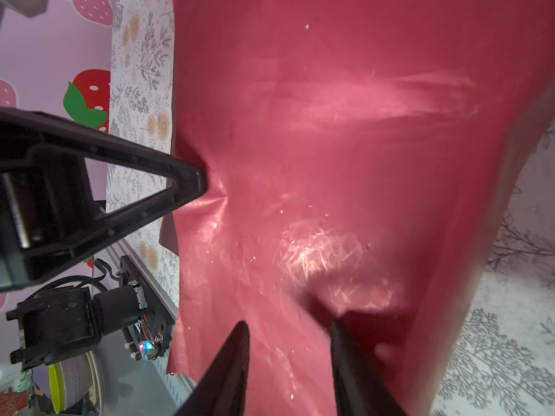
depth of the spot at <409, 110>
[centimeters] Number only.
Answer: 7
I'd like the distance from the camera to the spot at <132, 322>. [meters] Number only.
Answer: 0.40
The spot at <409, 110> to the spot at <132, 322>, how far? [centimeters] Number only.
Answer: 48
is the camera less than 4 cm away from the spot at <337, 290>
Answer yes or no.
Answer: No
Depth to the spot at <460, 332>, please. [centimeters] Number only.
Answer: 13
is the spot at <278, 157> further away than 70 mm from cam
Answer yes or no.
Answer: Yes
